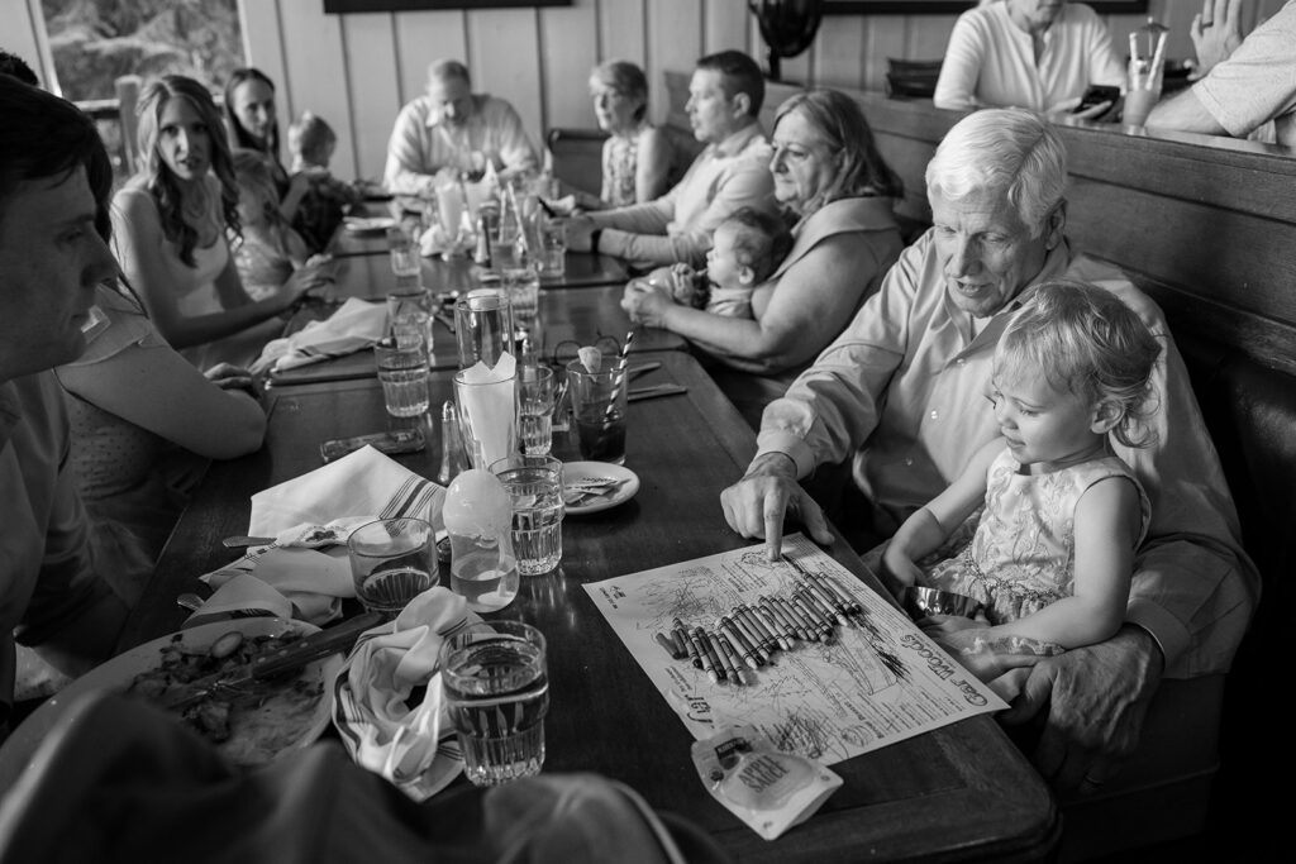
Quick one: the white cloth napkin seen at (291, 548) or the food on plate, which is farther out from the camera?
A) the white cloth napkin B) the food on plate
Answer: A) the white cloth napkin
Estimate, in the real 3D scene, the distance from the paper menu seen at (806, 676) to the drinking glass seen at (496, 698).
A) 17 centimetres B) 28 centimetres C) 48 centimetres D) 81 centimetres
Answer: B) 28 centimetres
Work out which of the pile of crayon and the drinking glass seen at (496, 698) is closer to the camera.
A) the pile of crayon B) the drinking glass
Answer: B) the drinking glass
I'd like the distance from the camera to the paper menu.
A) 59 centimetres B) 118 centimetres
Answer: B) 118 centimetres
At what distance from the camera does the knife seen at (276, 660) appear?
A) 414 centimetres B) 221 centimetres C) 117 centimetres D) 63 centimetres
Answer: C) 117 centimetres
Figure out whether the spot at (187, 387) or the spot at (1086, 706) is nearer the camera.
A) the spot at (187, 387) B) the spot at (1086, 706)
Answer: B) the spot at (1086, 706)
